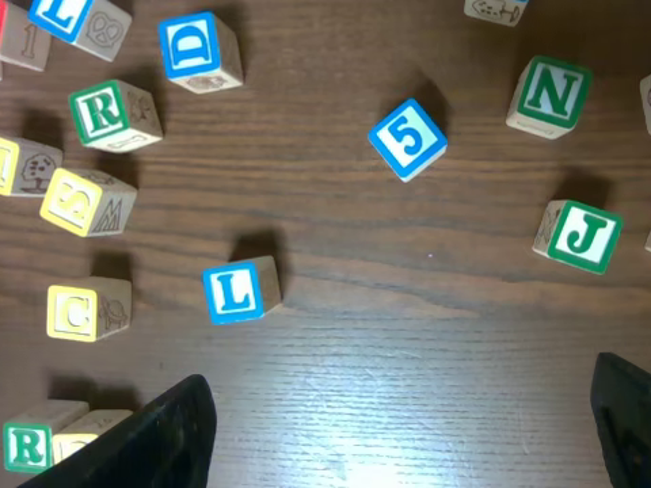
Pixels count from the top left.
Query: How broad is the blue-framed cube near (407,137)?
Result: 3.0 centimeters
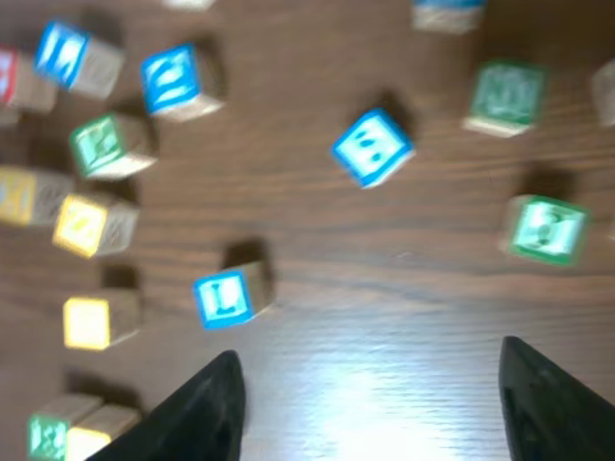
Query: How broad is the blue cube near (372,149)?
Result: 3.5 centimeters
